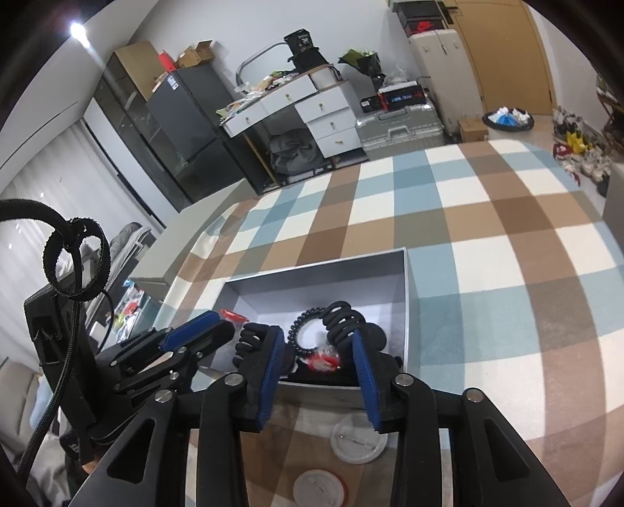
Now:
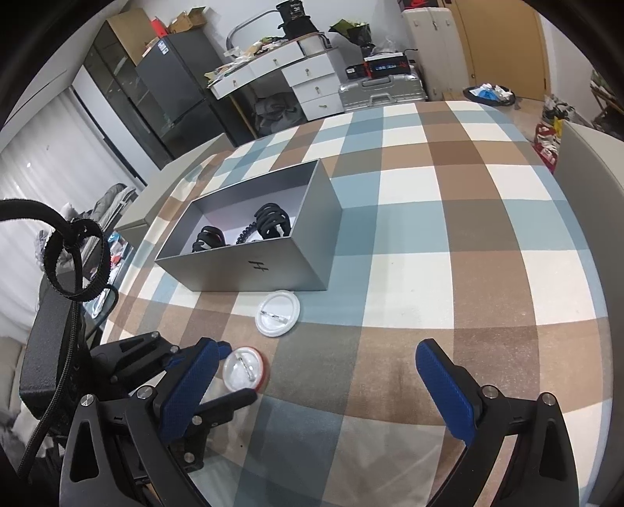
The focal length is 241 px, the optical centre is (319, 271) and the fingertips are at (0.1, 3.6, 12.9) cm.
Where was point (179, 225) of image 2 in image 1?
[213, 310]
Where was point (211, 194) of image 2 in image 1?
[253, 277]
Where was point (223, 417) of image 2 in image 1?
out of view
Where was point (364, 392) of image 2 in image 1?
out of view
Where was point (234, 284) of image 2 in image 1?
[295, 395]
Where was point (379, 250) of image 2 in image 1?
[470, 357]
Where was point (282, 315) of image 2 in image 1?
[366, 441]
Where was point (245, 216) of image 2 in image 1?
[296, 304]
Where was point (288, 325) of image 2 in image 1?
[374, 453]
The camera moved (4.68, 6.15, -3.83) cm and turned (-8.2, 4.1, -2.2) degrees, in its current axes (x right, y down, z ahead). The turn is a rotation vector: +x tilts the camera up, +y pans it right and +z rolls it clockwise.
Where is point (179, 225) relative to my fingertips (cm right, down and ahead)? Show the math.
In image 1: (213, 310)
Lens distortion: too large to triangulate
Depth ≈ 24.6 cm
Right of the camera ≈ -16.4 cm
Down from the camera ≈ -5.4 cm
Offset = (right, down, depth) - fingertips = (-16.4, -5.4, 24.6) - (0.1, 3.6, 12.9) = (-16.5, -9.0, 11.7) cm
Between the fingers? no
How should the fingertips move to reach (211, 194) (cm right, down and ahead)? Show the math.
In image 1: (253, 277)
Lens distortion: too large to triangulate
Depth ≈ 24.7 cm
Right of the camera ≈ -12.3 cm
Down from the camera ≈ -8.8 cm
Offset = (right, down, depth) - fingertips = (-12.3, -8.8, 24.7) - (0.1, 3.6, 12.9) = (-12.4, -12.4, 11.8) cm
Between the fingers? no
